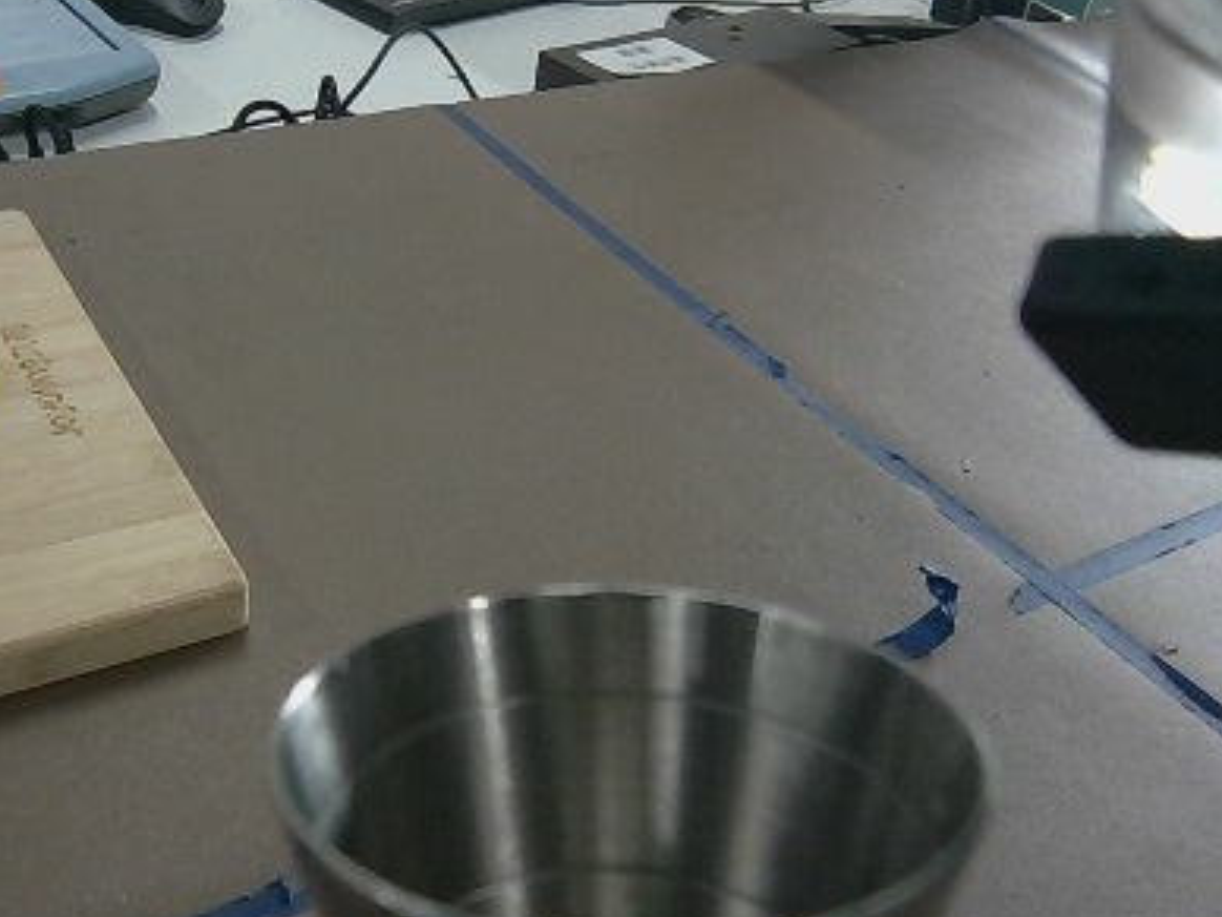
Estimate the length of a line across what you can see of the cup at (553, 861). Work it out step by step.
Real span ≈ 5.6 cm
Endpoints: (300, 861), (962, 861)
Span in pixels = 962 - 300 = 662 px
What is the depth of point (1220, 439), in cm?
11.7
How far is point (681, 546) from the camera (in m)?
0.46
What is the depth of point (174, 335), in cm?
53.4
